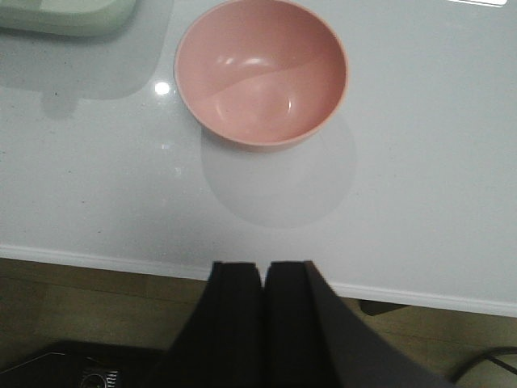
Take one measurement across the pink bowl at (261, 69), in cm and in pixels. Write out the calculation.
Real span: about 13.2 cm
Edges: (175, 73), (346, 73)
Span in pixels = 346 - 175 = 171 px
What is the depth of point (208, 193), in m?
0.331
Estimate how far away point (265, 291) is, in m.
0.100
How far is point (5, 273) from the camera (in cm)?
103.0
